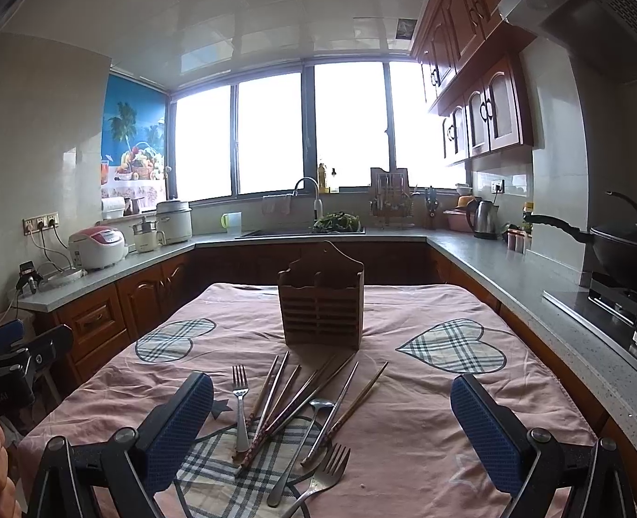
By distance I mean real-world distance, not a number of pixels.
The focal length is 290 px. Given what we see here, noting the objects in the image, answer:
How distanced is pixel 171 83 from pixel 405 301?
2806 millimetres

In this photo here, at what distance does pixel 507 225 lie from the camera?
1335 millimetres

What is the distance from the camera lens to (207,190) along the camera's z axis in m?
2.438

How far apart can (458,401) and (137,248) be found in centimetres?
188.7

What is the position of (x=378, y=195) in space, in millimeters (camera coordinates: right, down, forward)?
(398, -432, 1862)

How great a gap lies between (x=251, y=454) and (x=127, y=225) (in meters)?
1.812

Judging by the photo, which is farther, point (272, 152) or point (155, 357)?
point (272, 152)

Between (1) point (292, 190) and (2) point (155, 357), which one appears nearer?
(2) point (155, 357)

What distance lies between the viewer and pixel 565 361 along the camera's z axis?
0.310 metres

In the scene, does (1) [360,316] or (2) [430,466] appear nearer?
(2) [430,466]

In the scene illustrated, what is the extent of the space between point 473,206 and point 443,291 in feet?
3.383

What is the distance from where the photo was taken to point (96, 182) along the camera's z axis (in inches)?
55.69

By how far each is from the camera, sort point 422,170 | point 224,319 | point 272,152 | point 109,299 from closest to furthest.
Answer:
point 224,319 < point 109,299 < point 422,170 < point 272,152

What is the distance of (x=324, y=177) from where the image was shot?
2084 mm

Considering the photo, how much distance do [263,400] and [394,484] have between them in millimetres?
212

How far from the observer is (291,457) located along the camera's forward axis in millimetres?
257

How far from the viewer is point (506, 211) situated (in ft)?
4.785

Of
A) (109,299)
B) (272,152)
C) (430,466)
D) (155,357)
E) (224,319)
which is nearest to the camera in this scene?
(430,466)

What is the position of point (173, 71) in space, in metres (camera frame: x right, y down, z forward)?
(-1.258, -1.670, 1.863)

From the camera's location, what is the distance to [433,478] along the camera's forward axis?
0.204 meters

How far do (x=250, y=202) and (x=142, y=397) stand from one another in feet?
6.500

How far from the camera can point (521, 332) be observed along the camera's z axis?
1.576 ft

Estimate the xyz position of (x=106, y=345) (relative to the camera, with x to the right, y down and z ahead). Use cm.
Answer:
(-93.5, 34.1, 95.6)
